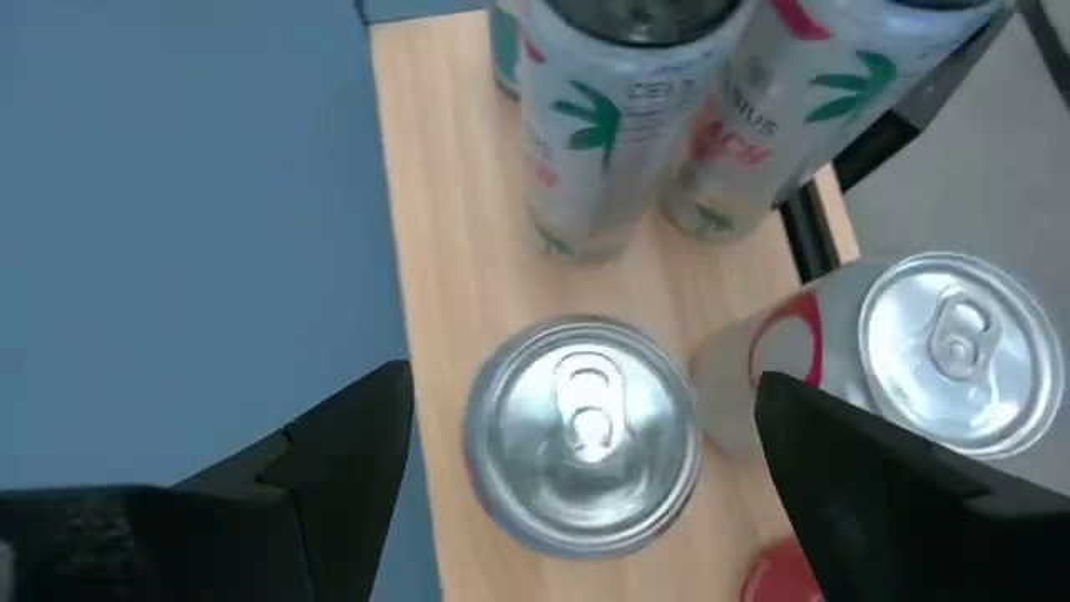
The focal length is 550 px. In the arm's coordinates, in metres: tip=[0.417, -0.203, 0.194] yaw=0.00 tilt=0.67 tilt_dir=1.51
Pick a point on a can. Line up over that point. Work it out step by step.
Can: at (580, 427)
Where the gripper would land: (580, 409)
Offset right in the image ≈ 0.000 m
Offset up in the image ≈ -0.004 m
Image right, in the arm's axes = (cos(yaw), sin(yaw)) = (cos(0.00), sin(0.00)) = (1.000, 0.000)
Image up, in the arm's axes = (-sin(yaw), cos(yaw)) = (0.000, 1.000)
Move = offset right × image right + offset up × image up = 0.000 × (1.000, 0.000) + (-0.004) × (0.000, 1.000) = (0.000, -0.004) m
Target = tip + move = (0.417, -0.203) + (0.000, -0.004) = (0.417, -0.207) m
Length of the move = √(0.000² + (-0.004)²) = 0.004 m
Lined up to begin with (within 0.02 m)? 0.004 < 0.02, so yes
